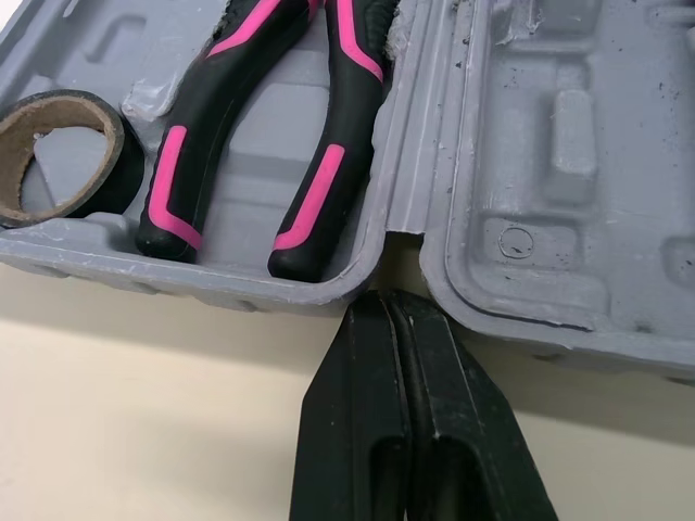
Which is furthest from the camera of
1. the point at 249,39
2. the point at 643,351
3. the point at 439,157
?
the point at 249,39

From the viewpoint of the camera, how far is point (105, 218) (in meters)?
0.104

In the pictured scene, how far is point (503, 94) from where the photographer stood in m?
0.103

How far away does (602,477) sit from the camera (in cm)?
7.8

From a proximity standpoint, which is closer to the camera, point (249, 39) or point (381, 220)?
point (381, 220)

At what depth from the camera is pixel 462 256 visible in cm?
8.1

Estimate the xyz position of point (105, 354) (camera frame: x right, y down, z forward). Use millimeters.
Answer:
(-59, 22, 102)

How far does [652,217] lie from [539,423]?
51mm

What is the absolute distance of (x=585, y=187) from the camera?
3.62 inches

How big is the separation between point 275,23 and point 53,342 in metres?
0.103

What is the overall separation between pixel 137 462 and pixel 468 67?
4.54 inches

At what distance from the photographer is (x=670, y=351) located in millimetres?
69

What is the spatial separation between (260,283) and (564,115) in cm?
7.9

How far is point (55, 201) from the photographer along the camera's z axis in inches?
4.44

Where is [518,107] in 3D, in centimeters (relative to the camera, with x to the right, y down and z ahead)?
(4.0, -3.6, 10.1)

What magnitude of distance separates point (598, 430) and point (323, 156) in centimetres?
7.8

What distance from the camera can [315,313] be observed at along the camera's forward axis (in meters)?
0.091

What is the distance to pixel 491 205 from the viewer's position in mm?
94

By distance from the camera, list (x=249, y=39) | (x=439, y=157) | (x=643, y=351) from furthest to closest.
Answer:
(x=249, y=39) → (x=439, y=157) → (x=643, y=351)

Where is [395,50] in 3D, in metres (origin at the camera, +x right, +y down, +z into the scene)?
(0.012, -0.054, 0.109)

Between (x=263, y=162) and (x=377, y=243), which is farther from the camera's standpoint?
(x=263, y=162)

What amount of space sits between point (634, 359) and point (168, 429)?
0.093 m

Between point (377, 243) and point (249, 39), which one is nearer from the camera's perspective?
point (377, 243)
